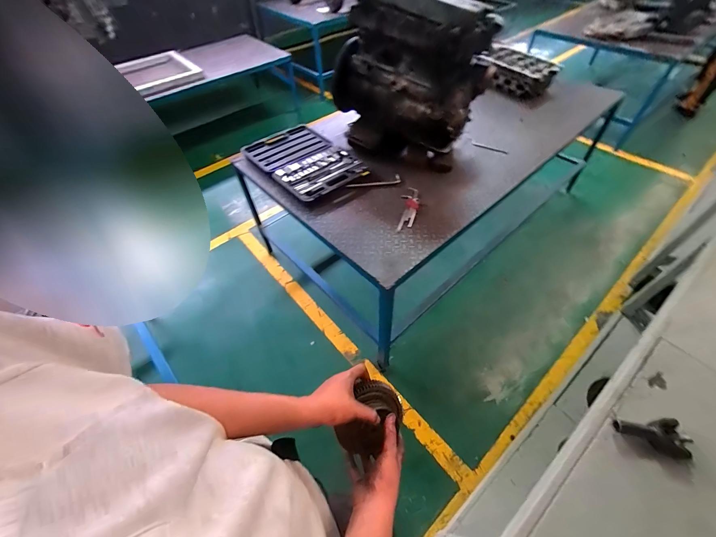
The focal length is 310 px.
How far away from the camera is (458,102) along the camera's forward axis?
1.230m

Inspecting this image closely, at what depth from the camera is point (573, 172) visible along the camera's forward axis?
1.879m

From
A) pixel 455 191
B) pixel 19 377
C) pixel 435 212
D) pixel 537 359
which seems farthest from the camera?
pixel 537 359

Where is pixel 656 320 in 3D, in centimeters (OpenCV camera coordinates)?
(83.1, 14.6, 86.0)

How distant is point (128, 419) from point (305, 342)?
1.473m

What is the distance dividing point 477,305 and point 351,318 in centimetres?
64.9

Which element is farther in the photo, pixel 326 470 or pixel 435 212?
pixel 435 212

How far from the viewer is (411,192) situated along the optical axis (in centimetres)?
127.3

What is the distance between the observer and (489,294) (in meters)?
1.599

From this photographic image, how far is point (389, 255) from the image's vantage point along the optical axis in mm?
1061

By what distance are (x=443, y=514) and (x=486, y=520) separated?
0.522ft

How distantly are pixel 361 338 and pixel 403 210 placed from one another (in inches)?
28.19

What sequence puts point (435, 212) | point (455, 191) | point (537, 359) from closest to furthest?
point (435, 212) → point (455, 191) → point (537, 359)

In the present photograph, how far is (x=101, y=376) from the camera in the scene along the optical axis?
0.276 metres

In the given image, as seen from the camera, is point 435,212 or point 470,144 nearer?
point 435,212

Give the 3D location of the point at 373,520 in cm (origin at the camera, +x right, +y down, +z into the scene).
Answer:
(2.1, 33.0, 40.5)

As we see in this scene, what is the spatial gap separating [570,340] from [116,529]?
1809mm

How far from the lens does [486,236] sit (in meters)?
1.795

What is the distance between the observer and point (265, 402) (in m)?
0.442

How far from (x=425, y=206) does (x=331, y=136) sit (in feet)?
2.603

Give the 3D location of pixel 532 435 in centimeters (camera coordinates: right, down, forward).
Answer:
(68.0, 65.0, 120.3)

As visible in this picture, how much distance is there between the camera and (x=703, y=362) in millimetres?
770

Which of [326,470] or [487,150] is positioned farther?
[487,150]
